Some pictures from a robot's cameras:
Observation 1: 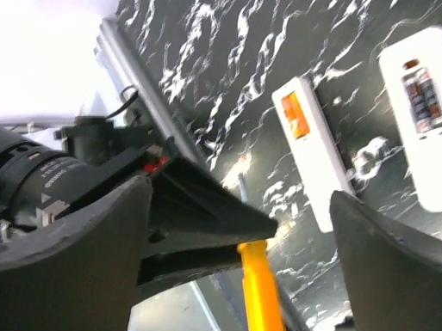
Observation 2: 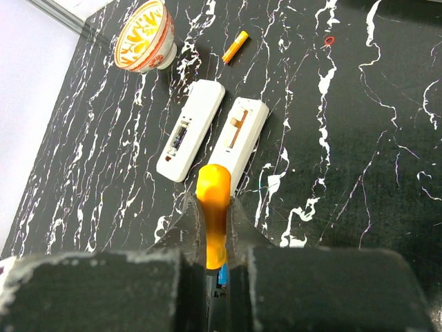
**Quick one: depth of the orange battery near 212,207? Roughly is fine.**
12 centimetres

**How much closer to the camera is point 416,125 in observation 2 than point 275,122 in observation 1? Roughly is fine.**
17 centimetres

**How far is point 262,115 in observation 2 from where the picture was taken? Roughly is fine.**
27 centimetres

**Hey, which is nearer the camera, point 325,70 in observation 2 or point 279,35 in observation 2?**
point 325,70 in observation 2

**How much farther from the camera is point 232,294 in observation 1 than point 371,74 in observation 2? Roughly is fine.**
22 centimetres

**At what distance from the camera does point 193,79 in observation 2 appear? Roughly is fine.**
38 centimetres

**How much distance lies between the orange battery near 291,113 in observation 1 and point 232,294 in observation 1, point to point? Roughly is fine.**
27 centimetres

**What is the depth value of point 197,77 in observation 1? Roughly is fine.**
47 centimetres

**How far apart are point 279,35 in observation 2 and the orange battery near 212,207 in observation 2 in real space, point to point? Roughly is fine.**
27 centimetres

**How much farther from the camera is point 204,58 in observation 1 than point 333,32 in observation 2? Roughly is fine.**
19 centimetres

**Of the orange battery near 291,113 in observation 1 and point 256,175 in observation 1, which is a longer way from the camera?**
point 256,175 in observation 1

